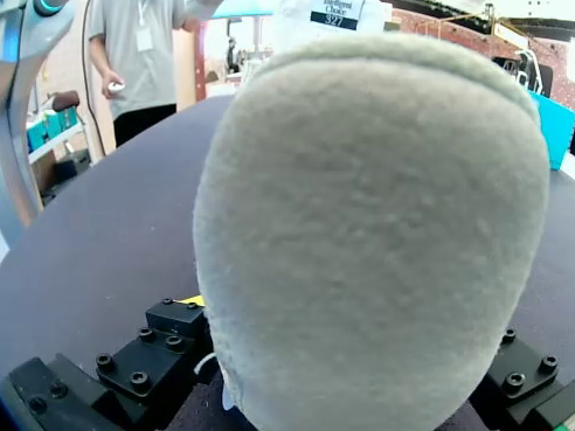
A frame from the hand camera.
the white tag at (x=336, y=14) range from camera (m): 0.117
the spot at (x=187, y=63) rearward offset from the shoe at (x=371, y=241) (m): 3.557
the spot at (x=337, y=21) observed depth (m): 0.120
